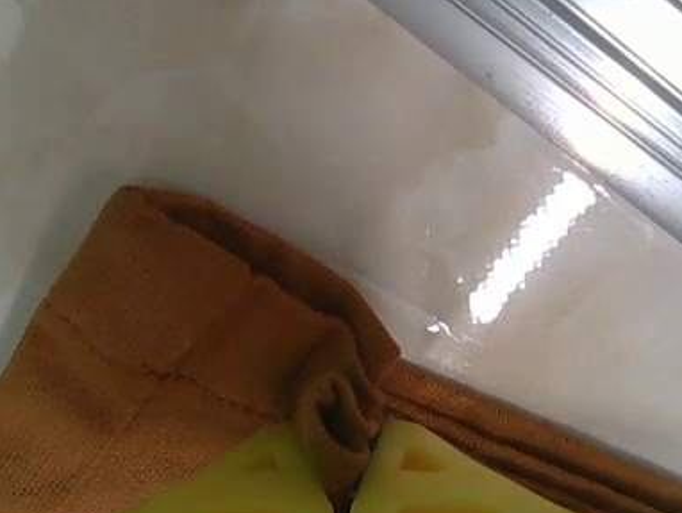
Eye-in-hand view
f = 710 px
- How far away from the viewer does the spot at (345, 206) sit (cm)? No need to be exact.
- 9 cm
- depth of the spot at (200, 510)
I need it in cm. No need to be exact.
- 7 cm
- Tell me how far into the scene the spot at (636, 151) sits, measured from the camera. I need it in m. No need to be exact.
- 0.09 m
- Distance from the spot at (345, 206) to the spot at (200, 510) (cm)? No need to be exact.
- 4 cm
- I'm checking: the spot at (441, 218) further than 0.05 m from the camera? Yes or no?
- yes
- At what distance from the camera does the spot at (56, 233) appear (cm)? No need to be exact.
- 9 cm
